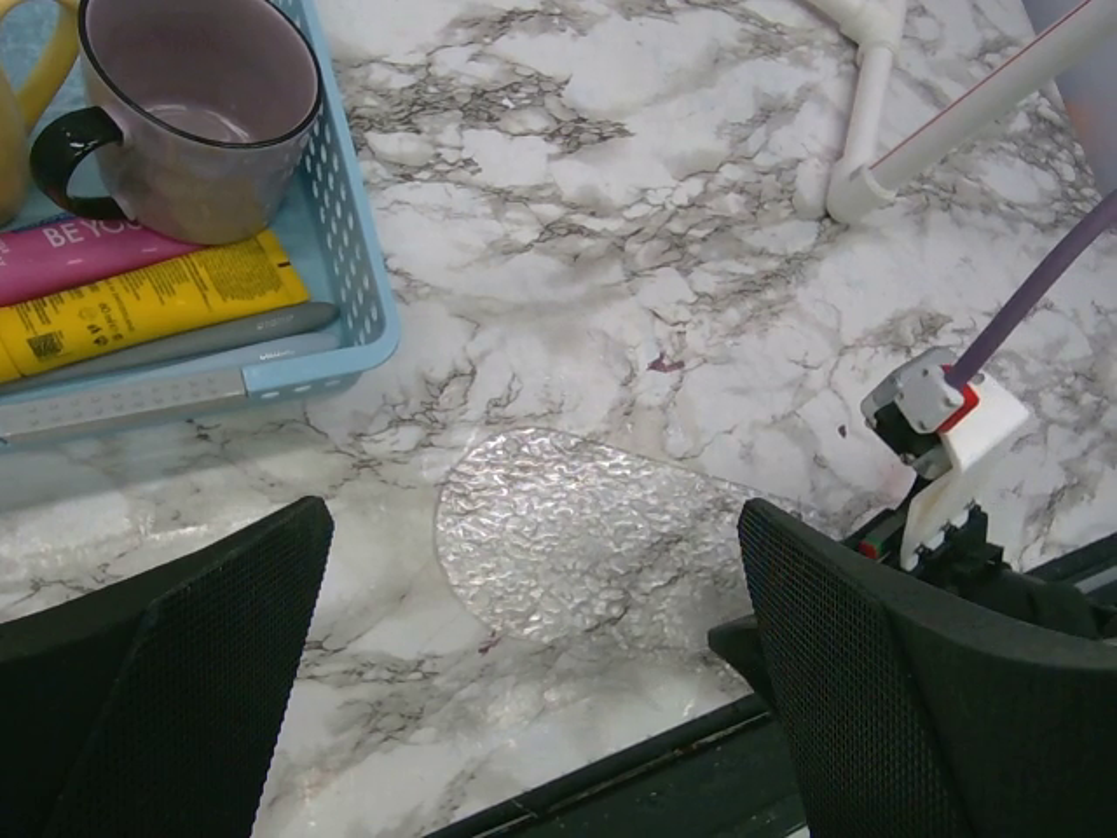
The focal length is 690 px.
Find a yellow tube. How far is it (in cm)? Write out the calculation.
Position in the image: (212, 287)
Edge pixels: (136, 271), (154, 337)
Apparent span = √((154 - 136)² + (337 - 271)²) = 68 px
True span ≈ 3.1 cm
Distance from the camera = focal length × true span / apparent span = 690 × 3.1 / 68 = 31.5 cm
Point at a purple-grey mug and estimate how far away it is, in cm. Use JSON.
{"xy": [203, 88], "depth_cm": 33.4}
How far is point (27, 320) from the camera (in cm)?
28.7
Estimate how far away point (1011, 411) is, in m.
0.257
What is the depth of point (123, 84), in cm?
30.5
